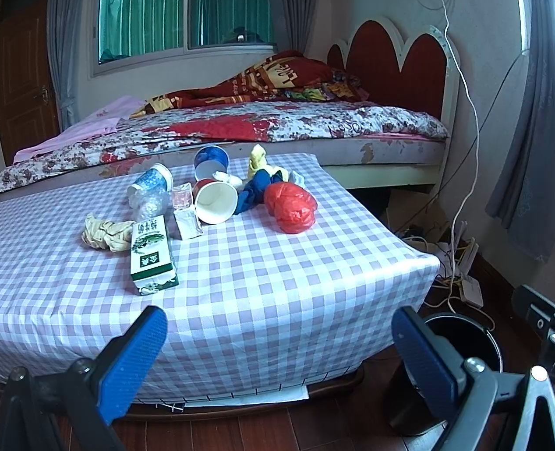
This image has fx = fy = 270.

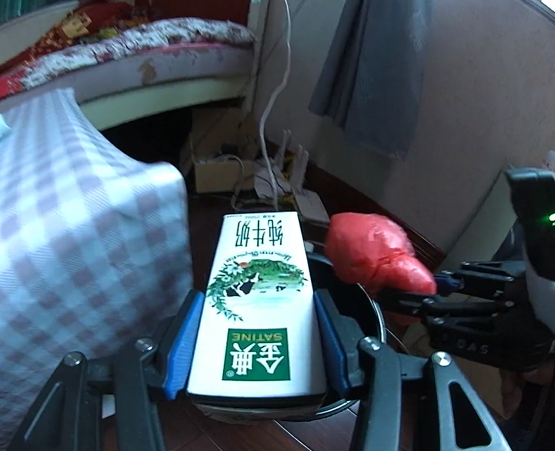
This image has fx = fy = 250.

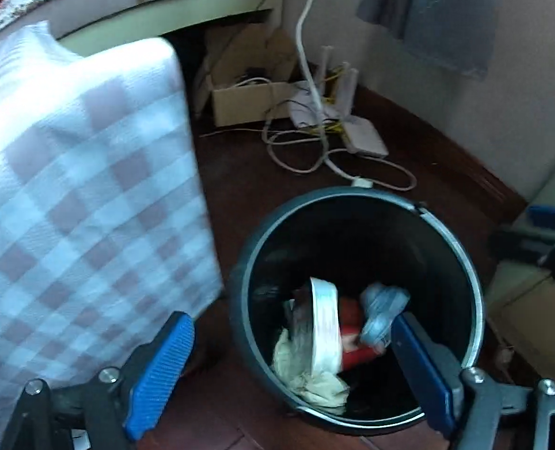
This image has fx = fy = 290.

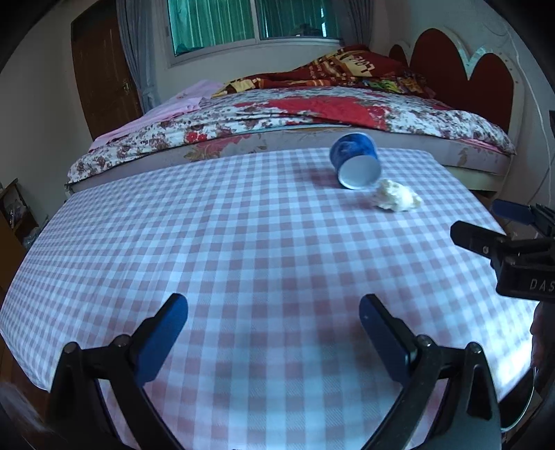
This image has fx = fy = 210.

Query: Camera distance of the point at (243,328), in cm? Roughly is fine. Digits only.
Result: 18
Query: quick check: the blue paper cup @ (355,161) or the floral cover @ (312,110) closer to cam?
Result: blue paper cup
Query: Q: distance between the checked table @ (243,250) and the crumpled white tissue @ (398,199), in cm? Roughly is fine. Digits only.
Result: 21
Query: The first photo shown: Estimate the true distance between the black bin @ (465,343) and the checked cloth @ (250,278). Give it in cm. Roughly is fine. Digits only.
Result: 53
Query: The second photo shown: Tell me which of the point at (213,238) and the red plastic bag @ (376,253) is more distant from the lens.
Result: point at (213,238)
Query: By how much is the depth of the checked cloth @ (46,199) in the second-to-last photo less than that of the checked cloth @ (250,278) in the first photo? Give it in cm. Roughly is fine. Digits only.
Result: 25
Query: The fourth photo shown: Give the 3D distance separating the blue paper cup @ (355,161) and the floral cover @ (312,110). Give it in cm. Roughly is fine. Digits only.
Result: 29
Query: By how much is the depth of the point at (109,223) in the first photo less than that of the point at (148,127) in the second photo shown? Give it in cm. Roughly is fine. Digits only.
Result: 51
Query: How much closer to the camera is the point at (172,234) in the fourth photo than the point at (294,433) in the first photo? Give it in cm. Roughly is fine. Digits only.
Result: 20
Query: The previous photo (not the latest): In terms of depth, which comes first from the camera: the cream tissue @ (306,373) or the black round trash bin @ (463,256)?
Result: black round trash bin
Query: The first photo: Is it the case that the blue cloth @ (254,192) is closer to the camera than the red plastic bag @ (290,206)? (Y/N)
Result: N
